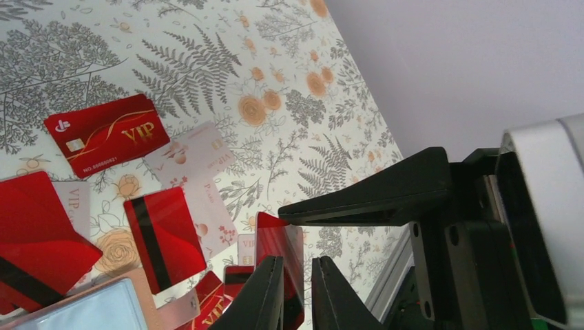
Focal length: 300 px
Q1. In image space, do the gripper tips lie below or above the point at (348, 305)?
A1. above

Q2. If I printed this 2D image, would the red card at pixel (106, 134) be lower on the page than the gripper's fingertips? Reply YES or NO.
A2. NO

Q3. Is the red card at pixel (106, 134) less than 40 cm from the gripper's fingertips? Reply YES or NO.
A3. YES

